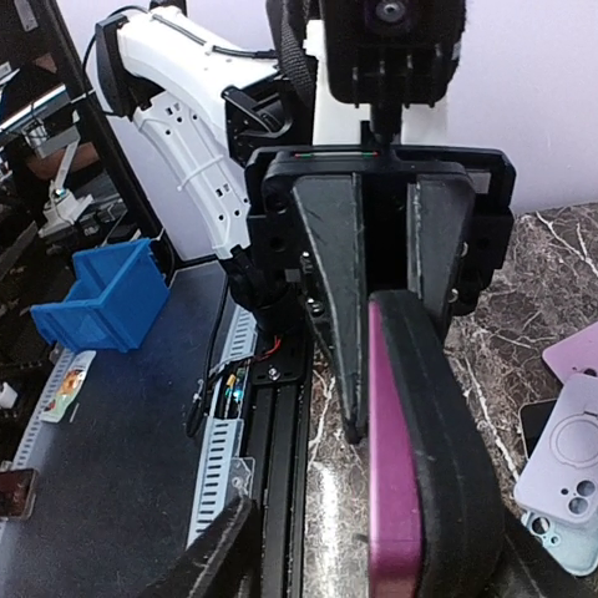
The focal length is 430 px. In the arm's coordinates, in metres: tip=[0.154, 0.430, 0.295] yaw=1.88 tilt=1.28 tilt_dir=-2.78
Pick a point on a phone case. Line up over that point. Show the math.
Phone case: at (576, 547)
Where the gripper would land: below the image
Gap right in the image ≈ 0.130 m
Gap up in the image ≈ 0.037 m
Image right, in the arm's axes = (cos(yaw), sin(yaw)) = (cos(1.88), sin(1.88)) = (-0.304, 0.953)
Image up, in the arm's axes = (-sin(yaw), cos(yaw)) = (-0.953, -0.304)
Move = gap right · image right + gap up · image up = 0.130 · (-0.304, 0.953) + 0.037 · (-0.953, -0.304) = (-0.075, 0.113) m
Target = tip + move = (0.154, 0.430) + (-0.075, 0.113) = (0.079, 0.543) m
Length of the move = √((-0.075)² + 0.113²) = 0.136 m
Lined up before moving (within 0.02 m)? 0.136 ≥ 0.02, so no
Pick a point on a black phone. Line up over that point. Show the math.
Black phone: at (533, 414)
Where the gripper would land: below the image
Gap right in the image ≈ 0.120 m
Gap up in the image ≈ 0.179 m
Image right, in the arm's axes = (cos(yaw), sin(yaw)) = (cos(1.88), sin(1.88)) = (-0.304, 0.953)
Image up, in the arm's axes = (-sin(yaw), cos(yaw)) = (-0.953, -0.304)
Move = gap right · image right + gap up · image up = 0.120 · (-0.304, 0.953) + 0.179 · (-0.953, -0.304) = (-0.207, 0.060) m
Target = tip + move = (0.154, 0.430) + (-0.207, 0.060) = (-0.053, 0.490) m
Length of the move = √((-0.207)² + 0.060²) = 0.216 m
Lined up before moving (within 0.02 m)? 0.216 ≥ 0.02, so no
